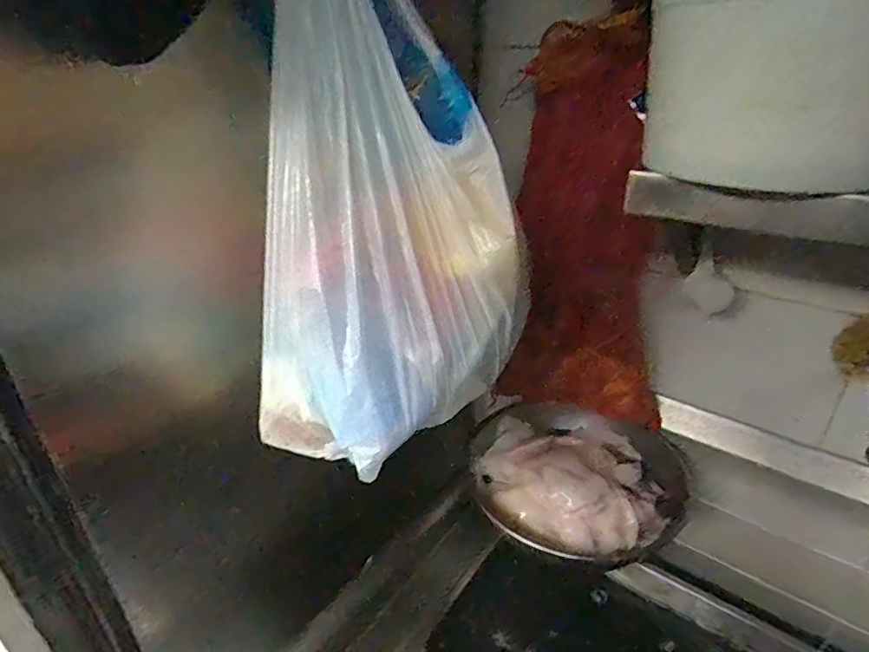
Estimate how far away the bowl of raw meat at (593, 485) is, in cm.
80.1
